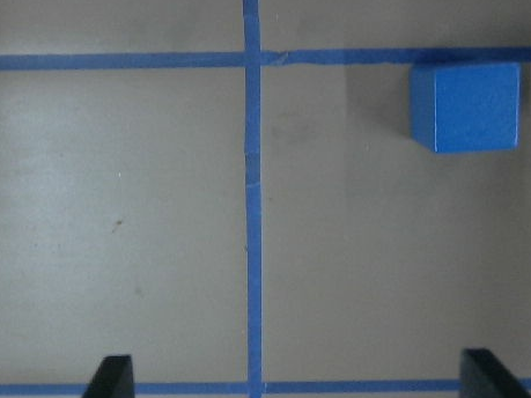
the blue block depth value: 30.7 centimetres.
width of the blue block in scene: 6.3 centimetres.
